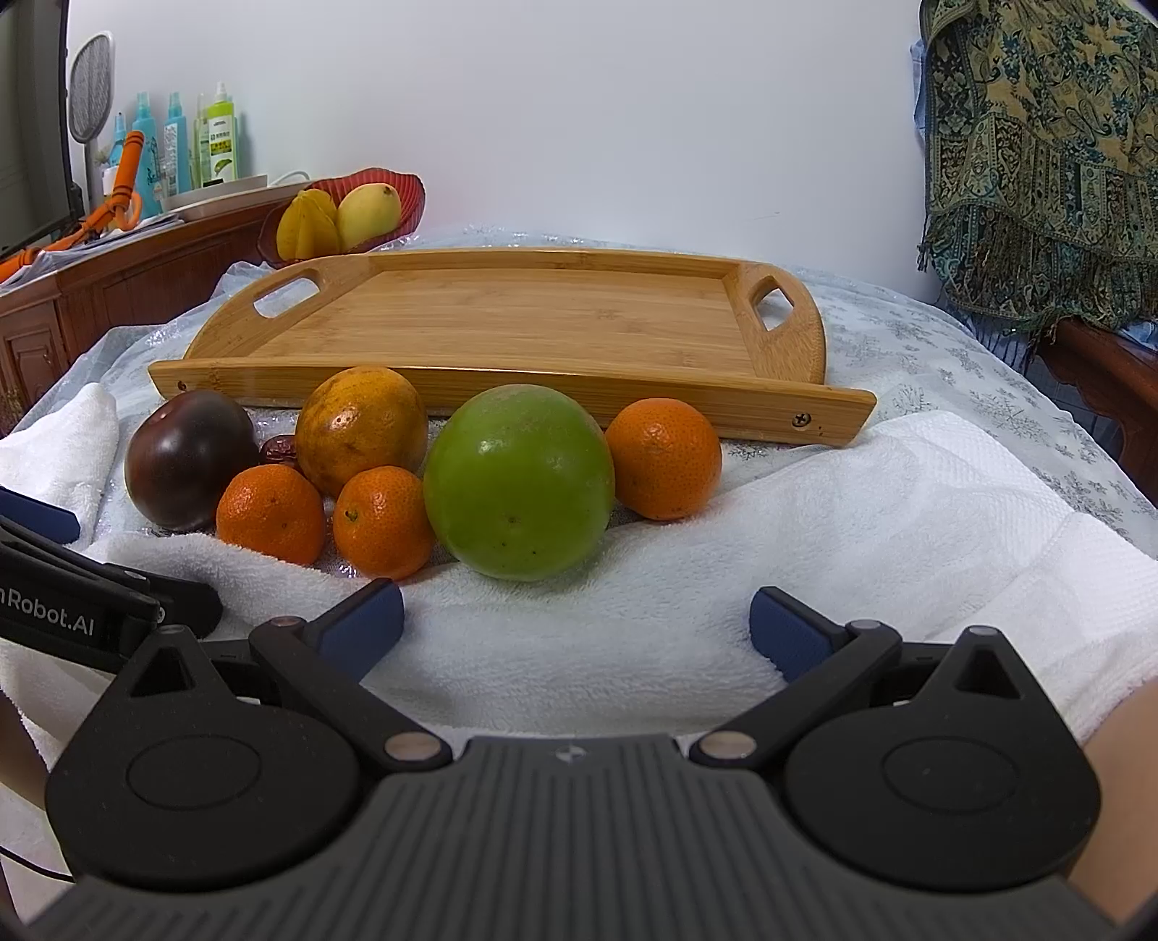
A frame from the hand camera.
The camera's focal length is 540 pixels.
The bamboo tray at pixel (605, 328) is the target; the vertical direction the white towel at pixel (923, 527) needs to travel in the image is up.
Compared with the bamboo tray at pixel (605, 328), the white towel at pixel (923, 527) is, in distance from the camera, closer.
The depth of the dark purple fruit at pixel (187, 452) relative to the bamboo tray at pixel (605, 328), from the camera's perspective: closer.
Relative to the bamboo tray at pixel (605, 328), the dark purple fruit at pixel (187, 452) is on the left in the image.
